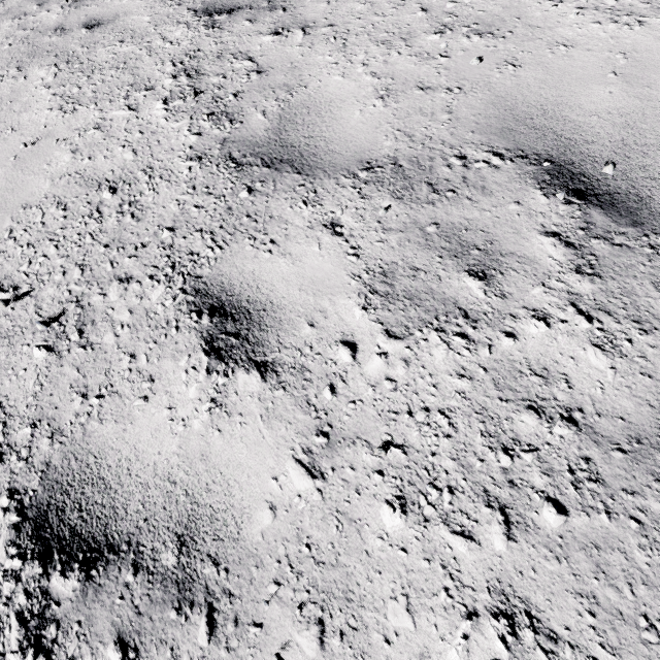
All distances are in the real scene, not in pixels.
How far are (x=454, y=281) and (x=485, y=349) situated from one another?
0.36 meters

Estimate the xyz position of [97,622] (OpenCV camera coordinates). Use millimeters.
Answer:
(-836, 1051, 1187)

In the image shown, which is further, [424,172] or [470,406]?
[424,172]

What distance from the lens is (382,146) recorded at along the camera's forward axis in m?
2.00

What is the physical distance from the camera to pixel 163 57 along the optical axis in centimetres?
280

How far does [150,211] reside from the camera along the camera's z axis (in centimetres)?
205

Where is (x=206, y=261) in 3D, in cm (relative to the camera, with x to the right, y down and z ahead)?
(-68, -38, 182)

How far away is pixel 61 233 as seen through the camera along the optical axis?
6.79 feet

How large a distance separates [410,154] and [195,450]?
1.95 metres

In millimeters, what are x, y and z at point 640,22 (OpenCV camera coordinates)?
(2039, -2019, 2164)

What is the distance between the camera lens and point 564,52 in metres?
2.14

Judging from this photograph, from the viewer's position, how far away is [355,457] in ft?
4.29

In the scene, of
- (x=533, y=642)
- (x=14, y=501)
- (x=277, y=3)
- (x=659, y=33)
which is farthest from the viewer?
(x=277, y=3)

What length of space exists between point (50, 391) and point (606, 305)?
2594mm

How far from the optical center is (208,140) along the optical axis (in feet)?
7.40

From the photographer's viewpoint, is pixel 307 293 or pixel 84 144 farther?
pixel 84 144

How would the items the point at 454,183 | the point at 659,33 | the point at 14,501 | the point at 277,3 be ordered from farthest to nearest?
the point at 277,3 > the point at 659,33 > the point at 454,183 > the point at 14,501

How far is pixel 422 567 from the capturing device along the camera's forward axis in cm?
113

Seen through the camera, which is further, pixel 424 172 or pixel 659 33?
pixel 659 33

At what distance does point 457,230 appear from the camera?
1681 millimetres

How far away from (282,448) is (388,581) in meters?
0.59

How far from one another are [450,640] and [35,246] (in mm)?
2850

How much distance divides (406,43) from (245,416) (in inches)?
110
